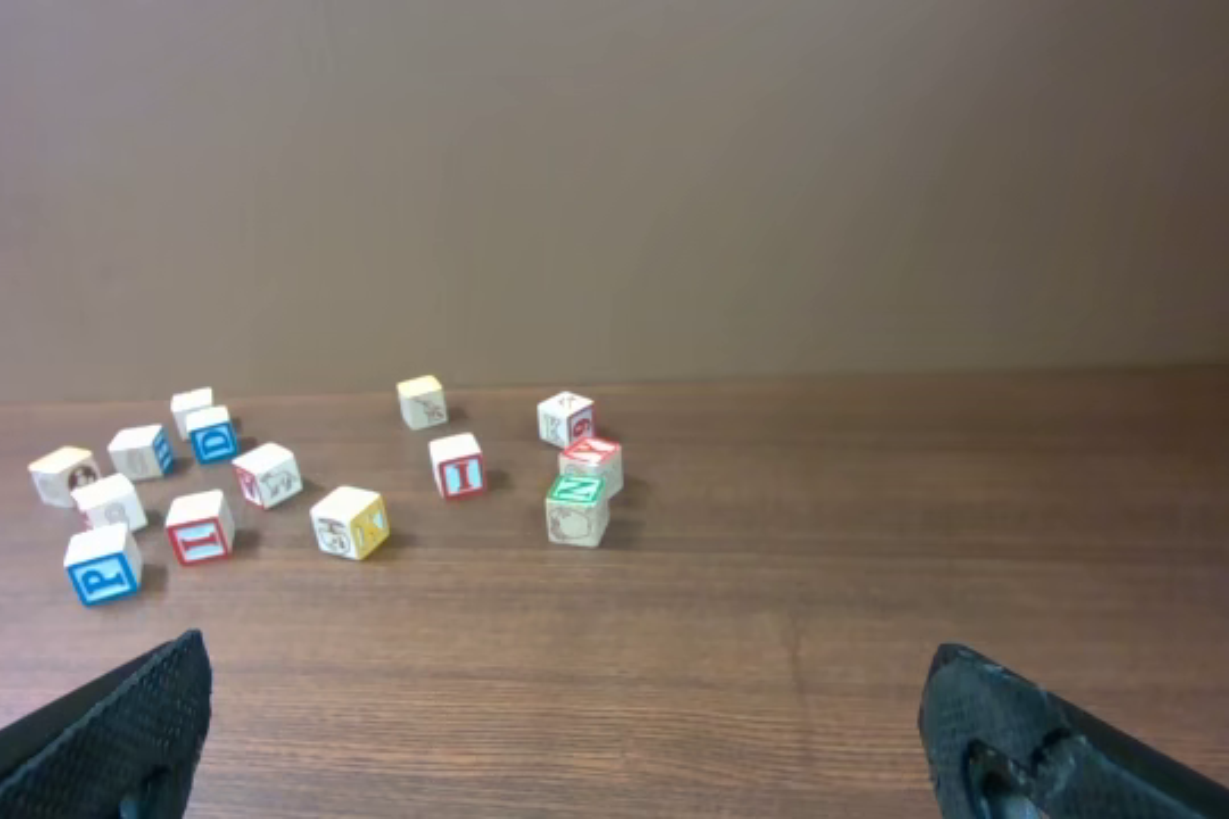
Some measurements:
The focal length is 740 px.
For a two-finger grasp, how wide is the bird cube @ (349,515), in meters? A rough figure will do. around 0.04 m
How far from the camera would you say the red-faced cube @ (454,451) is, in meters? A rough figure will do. around 0.48 m
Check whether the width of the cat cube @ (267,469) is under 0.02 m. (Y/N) N
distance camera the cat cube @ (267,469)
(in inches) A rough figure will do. around 19 in
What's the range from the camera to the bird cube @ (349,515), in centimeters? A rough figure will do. around 42 cm
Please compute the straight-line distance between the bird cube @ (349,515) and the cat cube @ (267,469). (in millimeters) around 95 mm
